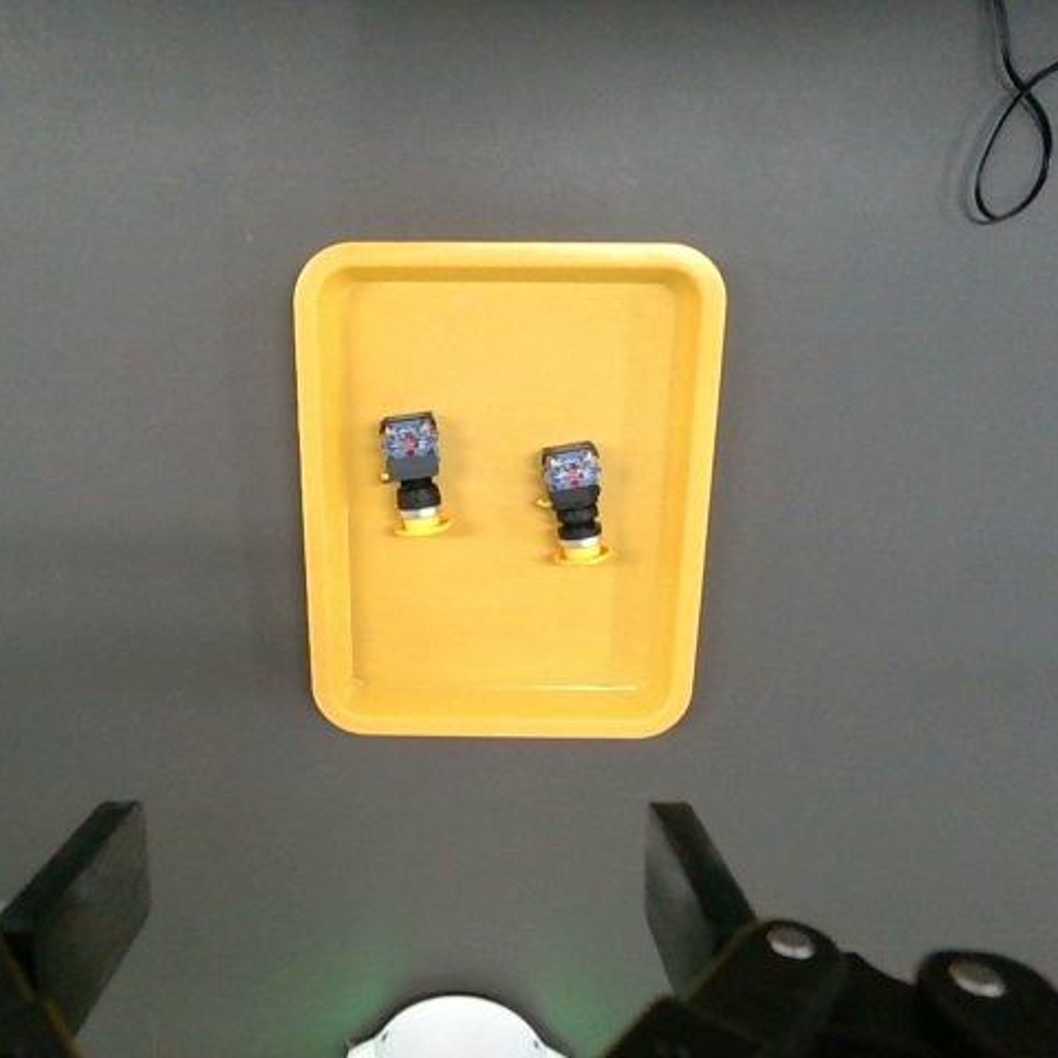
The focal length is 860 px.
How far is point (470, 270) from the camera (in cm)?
52.7
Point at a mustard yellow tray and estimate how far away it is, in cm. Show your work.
Location: (534, 347)
Edges: (503, 736), (511, 246)
Span in the image = sqrt((511 - 503)**2 + (736 - 246)**2) = 490 px
Real span ~ 33.2 cm
Depth = focal length * real span / span in the image = 860 * 33.2 / 490 = 58.3 cm
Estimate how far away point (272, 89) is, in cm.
52.2
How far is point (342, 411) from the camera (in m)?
0.571
